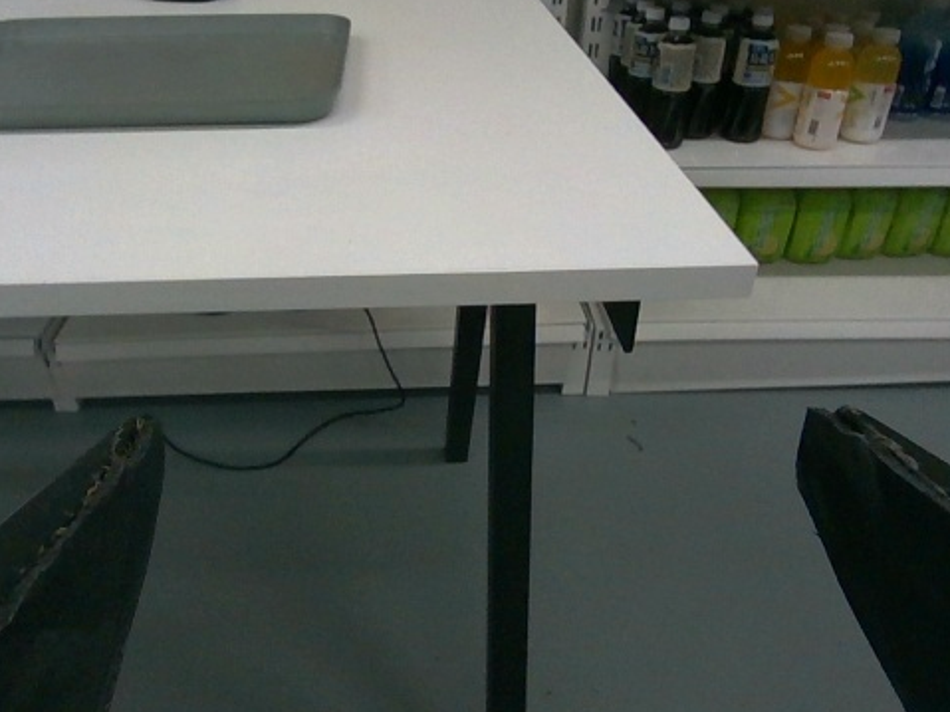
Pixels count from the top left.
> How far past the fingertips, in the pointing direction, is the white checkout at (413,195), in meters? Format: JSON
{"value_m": 0.345}
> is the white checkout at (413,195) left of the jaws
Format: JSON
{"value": true}
